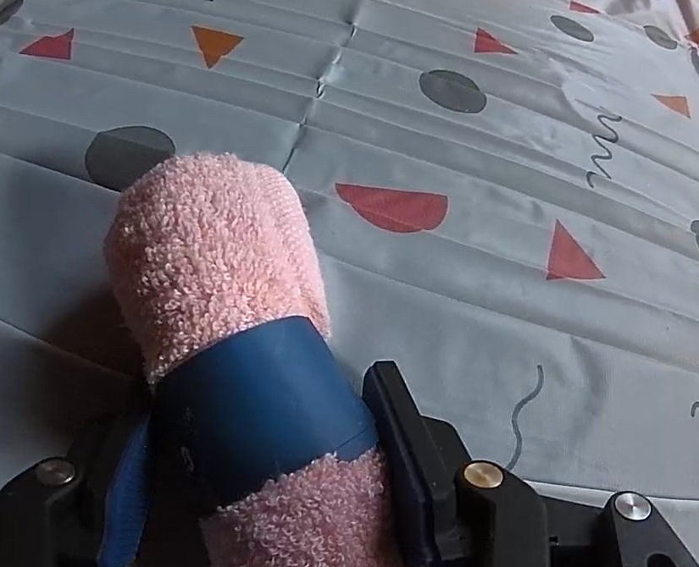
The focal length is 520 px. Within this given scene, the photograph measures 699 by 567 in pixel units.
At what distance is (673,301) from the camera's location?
17.0 centimetres

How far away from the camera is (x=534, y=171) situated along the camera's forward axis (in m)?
0.193

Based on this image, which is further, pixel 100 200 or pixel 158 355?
pixel 100 200

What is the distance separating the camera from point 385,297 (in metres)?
0.149

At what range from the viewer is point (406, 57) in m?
0.220

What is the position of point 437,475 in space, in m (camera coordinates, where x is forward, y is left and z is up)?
(0.083, -0.016, -0.032)

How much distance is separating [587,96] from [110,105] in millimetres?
223

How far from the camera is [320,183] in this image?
0.168 meters

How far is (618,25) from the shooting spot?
1.000 feet

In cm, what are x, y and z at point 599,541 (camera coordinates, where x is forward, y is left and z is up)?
(7.4, -4.4, -4.4)

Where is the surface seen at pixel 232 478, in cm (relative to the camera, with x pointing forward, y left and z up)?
(8.5, 1.9, -3.4)

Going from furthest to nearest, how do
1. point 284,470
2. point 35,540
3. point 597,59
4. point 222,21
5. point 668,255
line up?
point 597,59
point 222,21
point 668,255
point 284,470
point 35,540

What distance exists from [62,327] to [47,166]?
6.3 centimetres

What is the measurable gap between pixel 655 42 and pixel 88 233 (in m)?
0.379

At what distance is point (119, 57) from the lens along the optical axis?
0.610ft

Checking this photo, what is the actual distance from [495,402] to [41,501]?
0.113 m

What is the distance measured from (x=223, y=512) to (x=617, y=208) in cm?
18.3

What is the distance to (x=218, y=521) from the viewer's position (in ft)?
0.273

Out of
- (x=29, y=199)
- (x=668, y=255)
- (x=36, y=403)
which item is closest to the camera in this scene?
(x=36, y=403)

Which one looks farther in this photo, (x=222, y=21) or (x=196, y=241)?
(x=222, y=21)

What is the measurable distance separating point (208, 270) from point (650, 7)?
0.424 m

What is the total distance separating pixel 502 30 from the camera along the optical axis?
257mm

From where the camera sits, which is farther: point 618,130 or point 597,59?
point 597,59
